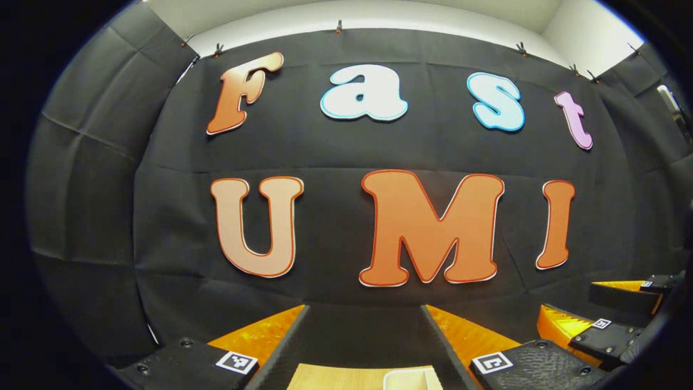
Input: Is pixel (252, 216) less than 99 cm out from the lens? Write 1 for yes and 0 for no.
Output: 1
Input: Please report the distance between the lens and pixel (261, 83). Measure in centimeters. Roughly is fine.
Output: Around 63 cm
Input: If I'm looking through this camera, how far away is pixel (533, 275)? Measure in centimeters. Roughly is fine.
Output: Around 45 cm
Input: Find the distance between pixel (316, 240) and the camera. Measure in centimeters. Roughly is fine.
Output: Around 56 cm
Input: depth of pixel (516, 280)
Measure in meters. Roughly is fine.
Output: Around 0.45 m
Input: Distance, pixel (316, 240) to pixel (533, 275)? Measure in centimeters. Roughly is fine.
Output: Around 63 cm
